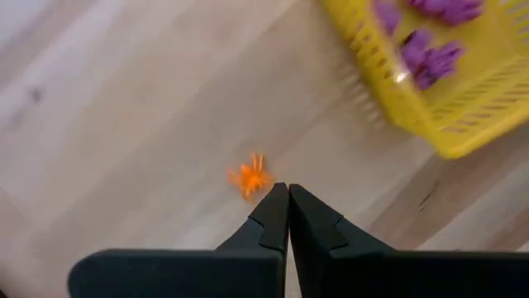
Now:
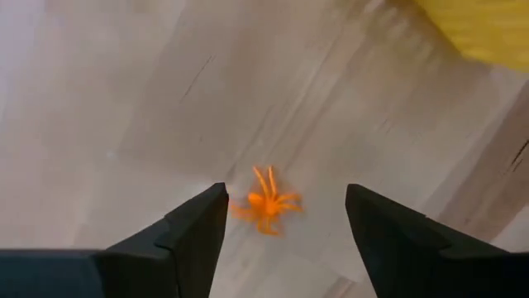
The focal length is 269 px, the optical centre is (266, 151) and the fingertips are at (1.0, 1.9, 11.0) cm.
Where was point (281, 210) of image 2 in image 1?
[261, 183]
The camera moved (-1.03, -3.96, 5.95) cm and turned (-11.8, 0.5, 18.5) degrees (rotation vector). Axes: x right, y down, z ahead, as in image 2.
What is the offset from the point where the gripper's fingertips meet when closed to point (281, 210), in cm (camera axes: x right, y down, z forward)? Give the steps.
In image 1: (261, 183)
Lens distortion: small
Without the rotation = (261, 183) rotated by (11.8, -0.5, -18.5) degrees = (260, 129)
Shift in y = 129 - 210 = -81 px
Pixels from centre = 129 - 151 = -22 px
Depth = (focal length · move down - pixels from centre · move ahead) / shift = (269 · (-3.96) - (-22) · 5.95) / (-81) = (-1065.24 - (-130.9)) / (-81) = -934.34 / (-81) = 11.5 cm
Right of the camera = (x - centre x) · depth / focal length = (281 - 266) · 11.5 / 269 = 0.6 cm
Down from the camera = (y - centre y) · depth / focal length = (210 - 151) · 11.5 / 269 = 2.5 cm
From the fingertips = (right, down, depth) - fingertips = (0.6, 2.5, 11.5) - (1.0, 1.9, 11.0) = (-0.4, 0.6, 0.5) cm
Is that point where the fingertips would close? yes
